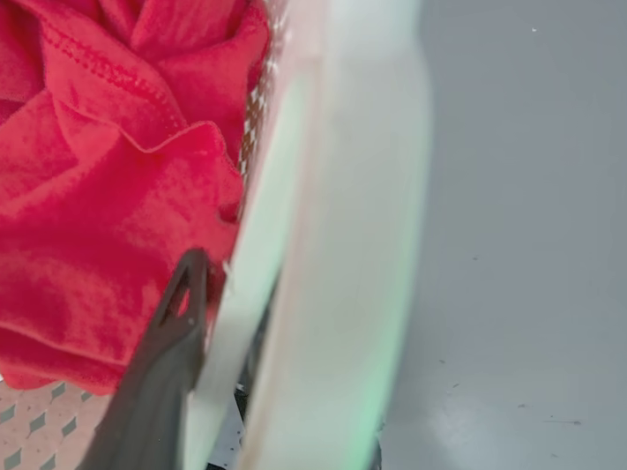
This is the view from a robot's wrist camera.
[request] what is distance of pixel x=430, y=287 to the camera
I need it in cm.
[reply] 49.9 centimetres
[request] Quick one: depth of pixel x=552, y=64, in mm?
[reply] 423 millimetres
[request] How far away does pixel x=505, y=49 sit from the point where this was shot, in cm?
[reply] 41.5 centimetres
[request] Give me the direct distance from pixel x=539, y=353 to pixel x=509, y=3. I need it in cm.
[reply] 36.0 centimetres
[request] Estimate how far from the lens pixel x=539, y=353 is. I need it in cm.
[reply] 53.8 centimetres
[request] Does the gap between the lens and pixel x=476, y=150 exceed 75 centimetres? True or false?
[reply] false
